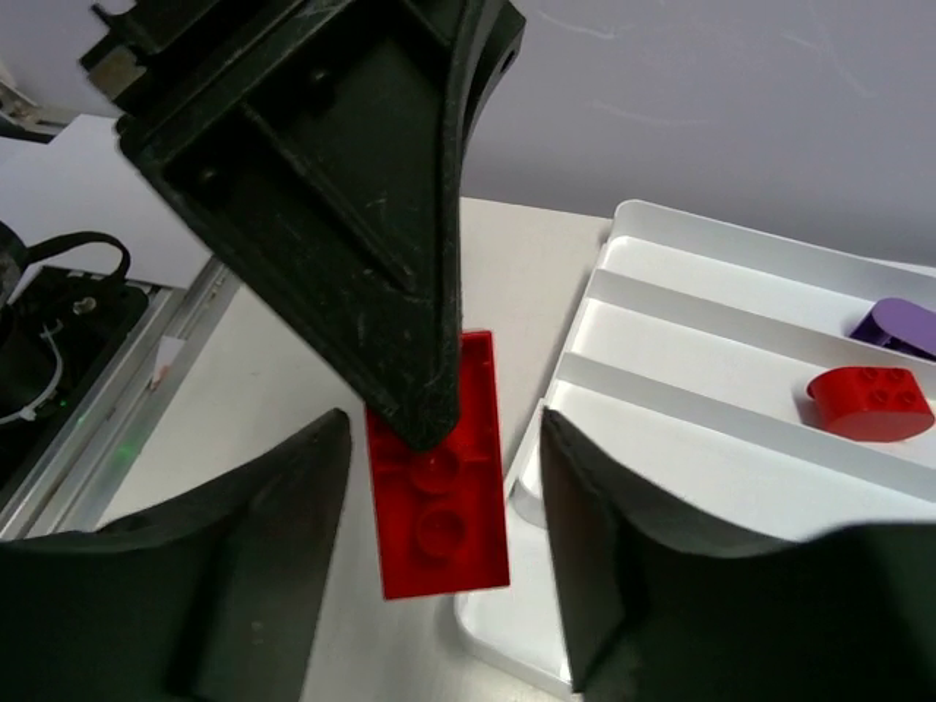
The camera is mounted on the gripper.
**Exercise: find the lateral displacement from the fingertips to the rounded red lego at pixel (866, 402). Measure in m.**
0.239 right

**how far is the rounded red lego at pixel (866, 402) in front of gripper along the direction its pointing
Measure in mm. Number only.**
111

